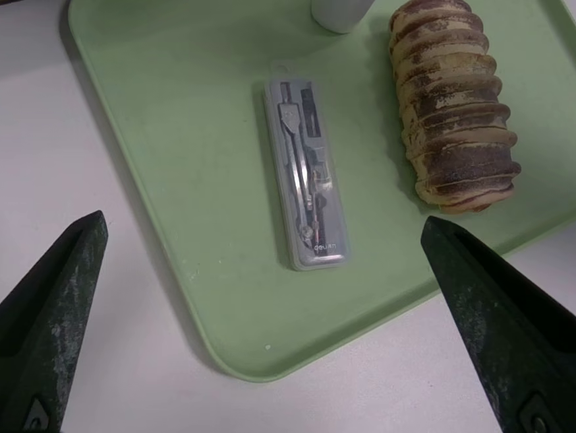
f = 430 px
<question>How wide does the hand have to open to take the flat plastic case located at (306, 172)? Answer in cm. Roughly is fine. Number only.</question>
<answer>3</answer>
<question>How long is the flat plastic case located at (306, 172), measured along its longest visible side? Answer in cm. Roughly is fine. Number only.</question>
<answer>12</answer>
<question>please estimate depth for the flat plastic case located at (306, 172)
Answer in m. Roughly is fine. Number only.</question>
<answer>0.26</answer>
